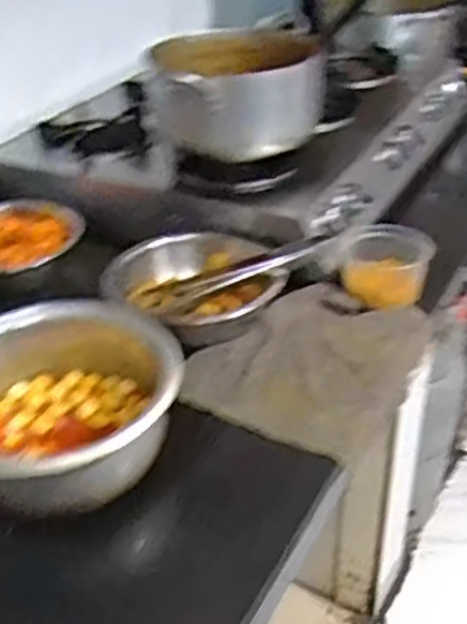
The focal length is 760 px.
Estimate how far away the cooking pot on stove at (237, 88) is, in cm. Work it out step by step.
Endpoints: (148, 94), (324, 94)
Real size ≈ 26.9 cm
Apparent size = 324 - 148 = 176 px
Distance = focal length * real size / apparent size = 760 * 26.9 / 176 = 116.2 cm
